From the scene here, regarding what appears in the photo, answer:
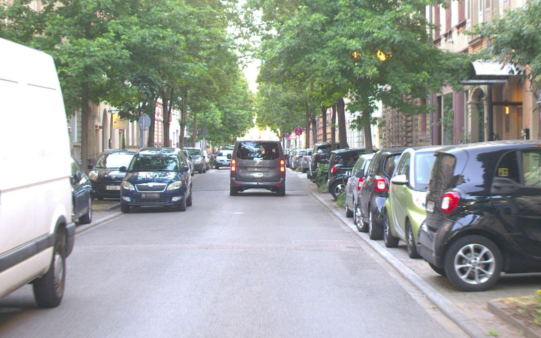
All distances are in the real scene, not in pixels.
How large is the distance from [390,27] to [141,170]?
7.21 m

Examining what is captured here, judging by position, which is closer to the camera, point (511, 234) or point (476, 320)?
point (476, 320)

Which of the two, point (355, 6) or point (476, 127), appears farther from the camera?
point (476, 127)

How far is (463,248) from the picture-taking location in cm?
1149

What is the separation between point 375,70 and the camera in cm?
2647

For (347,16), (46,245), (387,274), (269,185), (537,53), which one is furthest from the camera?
(269,185)

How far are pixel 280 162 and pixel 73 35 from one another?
11.2m

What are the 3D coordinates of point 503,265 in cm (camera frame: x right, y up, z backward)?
(241, -99, -1147)

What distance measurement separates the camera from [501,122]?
29.1 metres

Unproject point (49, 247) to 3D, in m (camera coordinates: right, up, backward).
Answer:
(-1.93, -0.68, -9.74)

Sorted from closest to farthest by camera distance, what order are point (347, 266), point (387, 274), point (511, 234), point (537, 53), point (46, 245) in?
point (46, 245), point (511, 234), point (387, 274), point (347, 266), point (537, 53)

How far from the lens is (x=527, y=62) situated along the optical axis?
24892 millimetres

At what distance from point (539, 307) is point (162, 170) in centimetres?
1874

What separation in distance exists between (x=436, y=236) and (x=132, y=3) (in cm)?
1790

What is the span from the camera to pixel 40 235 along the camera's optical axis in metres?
9.43

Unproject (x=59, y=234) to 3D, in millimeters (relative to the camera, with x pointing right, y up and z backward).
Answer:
(-1950, -598, -10312)

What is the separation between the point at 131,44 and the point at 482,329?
19.6m

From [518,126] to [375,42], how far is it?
5.00 m

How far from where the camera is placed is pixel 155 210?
93.3ft

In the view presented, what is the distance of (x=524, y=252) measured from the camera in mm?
11503

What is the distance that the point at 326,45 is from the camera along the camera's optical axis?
27408 mm

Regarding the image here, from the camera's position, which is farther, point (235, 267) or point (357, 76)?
point (357, 76)

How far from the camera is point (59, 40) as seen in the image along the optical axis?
94.7 feet
